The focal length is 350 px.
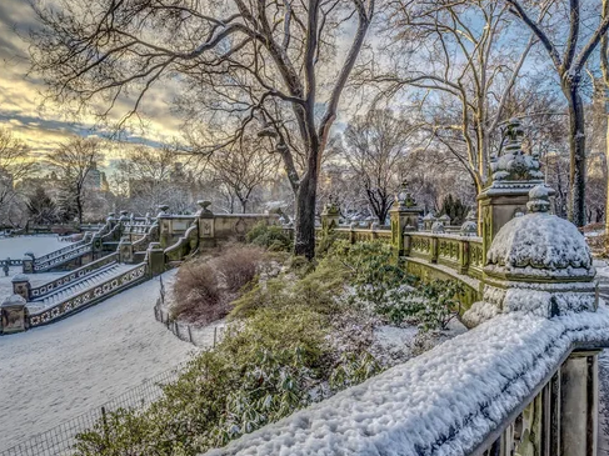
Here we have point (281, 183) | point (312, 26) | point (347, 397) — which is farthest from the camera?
point (281, 183)

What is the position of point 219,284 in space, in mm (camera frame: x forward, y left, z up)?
(10844, 2638, -1751)

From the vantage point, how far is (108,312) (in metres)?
14.6

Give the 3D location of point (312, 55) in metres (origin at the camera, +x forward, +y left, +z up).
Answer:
(10.61, -0.22, 5.15)

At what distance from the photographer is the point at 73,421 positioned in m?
6.75

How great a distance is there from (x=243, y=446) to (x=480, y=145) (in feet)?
65.8

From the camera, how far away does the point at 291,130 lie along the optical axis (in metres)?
23.3

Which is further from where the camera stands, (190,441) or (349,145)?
(349,145)

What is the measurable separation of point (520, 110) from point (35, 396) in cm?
2540

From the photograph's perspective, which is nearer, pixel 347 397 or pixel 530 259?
pixel 347 397

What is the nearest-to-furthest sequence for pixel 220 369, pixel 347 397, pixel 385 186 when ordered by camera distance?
pixel 347 397 → pixel 220 369 → pixel 385 186

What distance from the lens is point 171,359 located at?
8.51 m

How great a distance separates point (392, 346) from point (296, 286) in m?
2.33

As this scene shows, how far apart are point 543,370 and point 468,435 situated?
84 centimetres

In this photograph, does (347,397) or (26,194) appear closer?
(347,397)

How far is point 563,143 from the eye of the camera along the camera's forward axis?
27.7m

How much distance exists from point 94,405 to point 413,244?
9.96 m

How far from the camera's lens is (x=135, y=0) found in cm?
920

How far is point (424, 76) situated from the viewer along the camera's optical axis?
17684 mm

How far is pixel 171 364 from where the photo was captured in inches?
323

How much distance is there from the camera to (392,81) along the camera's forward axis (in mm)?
16874

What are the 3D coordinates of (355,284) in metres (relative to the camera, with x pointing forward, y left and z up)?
(8.78, -1.28, -1.41)

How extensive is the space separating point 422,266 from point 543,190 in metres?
8.31
